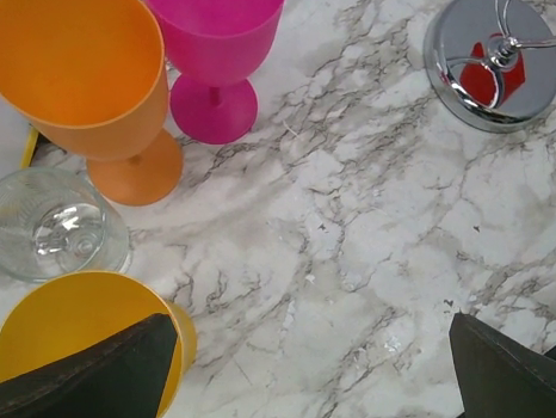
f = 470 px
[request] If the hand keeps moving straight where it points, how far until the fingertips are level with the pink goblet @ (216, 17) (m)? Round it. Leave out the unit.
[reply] 0.25
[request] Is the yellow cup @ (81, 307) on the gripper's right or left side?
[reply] left
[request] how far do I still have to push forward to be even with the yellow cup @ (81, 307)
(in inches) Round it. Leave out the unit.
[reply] 2
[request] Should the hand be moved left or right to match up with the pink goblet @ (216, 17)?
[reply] left
